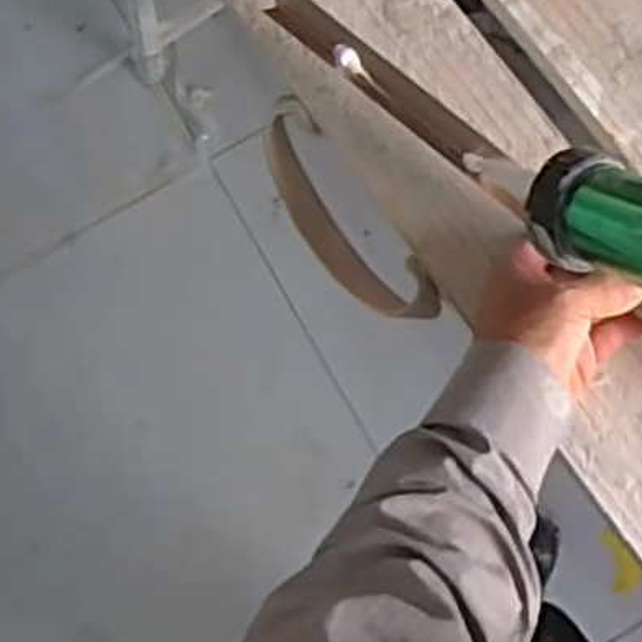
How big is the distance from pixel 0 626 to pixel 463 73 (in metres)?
1.045

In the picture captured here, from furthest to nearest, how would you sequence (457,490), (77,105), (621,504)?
(77,105)
(621,504)
(457,490)

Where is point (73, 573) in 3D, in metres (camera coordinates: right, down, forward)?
(-0.321, 0.325, 1.405)

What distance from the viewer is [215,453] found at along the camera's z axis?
1408 mm

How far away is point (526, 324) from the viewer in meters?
0.552

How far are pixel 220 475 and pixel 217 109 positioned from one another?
48.6 cm

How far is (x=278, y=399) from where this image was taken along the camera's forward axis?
1400 mm

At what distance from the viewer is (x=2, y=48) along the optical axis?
1412 mm

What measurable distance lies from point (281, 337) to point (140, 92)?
14.91 inches

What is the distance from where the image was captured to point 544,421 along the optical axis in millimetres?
541

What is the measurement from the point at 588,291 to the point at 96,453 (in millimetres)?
963

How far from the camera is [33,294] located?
4.599 feet

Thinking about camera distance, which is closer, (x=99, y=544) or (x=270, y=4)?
(x=270, y=4)

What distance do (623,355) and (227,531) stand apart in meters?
0.870

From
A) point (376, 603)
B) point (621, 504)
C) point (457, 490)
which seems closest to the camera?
point (376, 603)

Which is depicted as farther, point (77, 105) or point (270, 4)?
point (77, 105)

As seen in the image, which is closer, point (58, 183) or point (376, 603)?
point (376, 603)

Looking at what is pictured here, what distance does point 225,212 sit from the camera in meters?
1.390

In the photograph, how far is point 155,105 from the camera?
1393 millimetres

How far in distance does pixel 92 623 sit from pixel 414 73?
0.994m

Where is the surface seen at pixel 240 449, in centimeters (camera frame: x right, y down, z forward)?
(-10.6, 16.7, 140.5)

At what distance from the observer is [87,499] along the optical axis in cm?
139.9

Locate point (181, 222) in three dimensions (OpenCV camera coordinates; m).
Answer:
(-0.186, -0.132, 1.398)
